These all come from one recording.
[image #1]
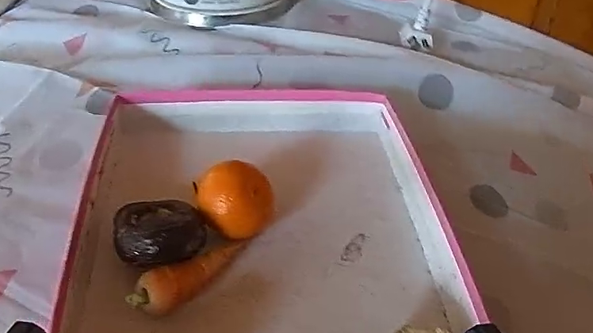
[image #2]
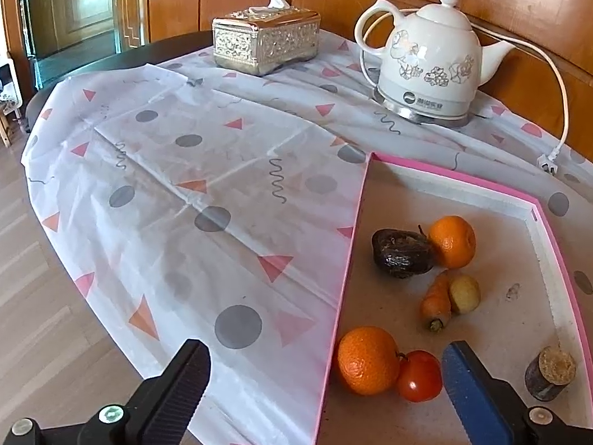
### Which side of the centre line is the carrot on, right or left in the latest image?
Right.

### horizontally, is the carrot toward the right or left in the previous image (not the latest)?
Left.

